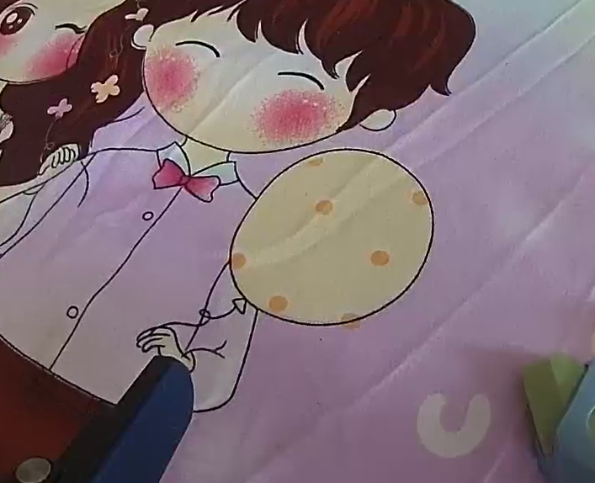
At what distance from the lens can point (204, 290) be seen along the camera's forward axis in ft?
0.518

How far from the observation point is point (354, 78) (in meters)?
0.189

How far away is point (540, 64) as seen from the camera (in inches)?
7.58

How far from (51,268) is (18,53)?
11.7 centimetres

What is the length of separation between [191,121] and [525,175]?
0.124 m

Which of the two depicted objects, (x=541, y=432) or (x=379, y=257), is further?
(x=379, y=257)

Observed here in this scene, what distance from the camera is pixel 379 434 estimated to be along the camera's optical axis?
0.134m

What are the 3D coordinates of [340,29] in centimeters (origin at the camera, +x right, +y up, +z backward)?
(1.6, 8.8, -20.2)

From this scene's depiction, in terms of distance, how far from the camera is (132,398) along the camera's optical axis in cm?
9.7

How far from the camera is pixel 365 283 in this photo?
15.6cm

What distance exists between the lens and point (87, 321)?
0.503 ft

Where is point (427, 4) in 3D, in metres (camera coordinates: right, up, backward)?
(0.056, 0.108, -0.212)

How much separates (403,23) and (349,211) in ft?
0.316

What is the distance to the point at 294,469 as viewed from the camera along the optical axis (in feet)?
0.428

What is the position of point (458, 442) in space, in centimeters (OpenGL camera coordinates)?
(4.2, -5.6, -13.1)

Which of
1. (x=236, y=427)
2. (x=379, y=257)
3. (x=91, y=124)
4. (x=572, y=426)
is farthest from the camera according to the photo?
(x=91, y=124)

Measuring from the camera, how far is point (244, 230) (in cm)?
16.7

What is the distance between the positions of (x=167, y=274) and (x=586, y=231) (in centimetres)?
14.0

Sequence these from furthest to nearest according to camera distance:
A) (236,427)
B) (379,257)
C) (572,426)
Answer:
(379,257) → (236,427) → (572,426)

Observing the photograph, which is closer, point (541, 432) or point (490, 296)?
point (541, 432)

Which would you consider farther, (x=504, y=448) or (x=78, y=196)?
(x=78, y=196)

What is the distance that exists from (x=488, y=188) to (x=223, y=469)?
12.3cm

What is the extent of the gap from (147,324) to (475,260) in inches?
4.09
